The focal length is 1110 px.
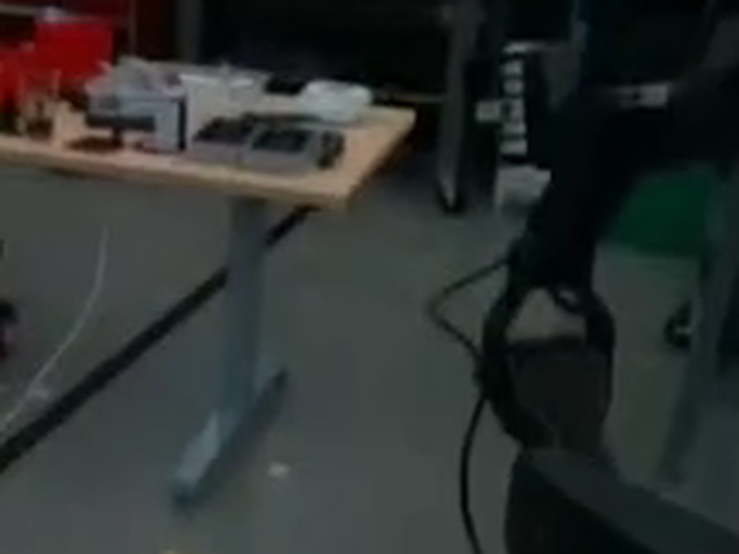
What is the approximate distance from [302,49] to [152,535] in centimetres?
315.2

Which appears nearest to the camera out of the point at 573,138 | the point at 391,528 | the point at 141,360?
the point at 573,138

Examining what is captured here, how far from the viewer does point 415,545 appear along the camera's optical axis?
8.213ft

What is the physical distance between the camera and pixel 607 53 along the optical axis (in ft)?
1.80

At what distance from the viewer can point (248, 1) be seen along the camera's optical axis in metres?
5.11

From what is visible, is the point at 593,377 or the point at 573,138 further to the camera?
the point at 593,377

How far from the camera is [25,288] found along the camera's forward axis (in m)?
3.59

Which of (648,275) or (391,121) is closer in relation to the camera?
(391,121)

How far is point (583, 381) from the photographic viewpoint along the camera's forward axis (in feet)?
2.70

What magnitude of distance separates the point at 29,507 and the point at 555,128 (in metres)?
2.19

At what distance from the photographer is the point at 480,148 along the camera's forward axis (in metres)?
5.06

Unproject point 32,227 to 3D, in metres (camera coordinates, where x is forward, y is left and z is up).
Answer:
(4.063, 1.279, 0.192)

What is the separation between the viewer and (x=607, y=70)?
1.782 feet

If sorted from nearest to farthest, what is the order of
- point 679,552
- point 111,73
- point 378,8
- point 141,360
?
point 679,552 < point 111,73 < point 141,360 < point 378,8

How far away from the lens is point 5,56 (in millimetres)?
2746

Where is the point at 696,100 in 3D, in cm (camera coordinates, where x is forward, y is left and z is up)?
(50.2, -13.2, 7.3)

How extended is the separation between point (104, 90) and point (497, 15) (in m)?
2.64

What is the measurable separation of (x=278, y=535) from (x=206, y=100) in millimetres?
1031

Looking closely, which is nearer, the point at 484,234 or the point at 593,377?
the point at 593,377

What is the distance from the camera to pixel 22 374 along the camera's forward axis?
9.968 feet

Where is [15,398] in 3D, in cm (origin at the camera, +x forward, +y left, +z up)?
(290.8, 96.8, -33.1)

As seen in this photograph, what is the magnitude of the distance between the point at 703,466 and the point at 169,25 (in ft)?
11.04

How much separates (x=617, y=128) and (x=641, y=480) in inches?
97.64
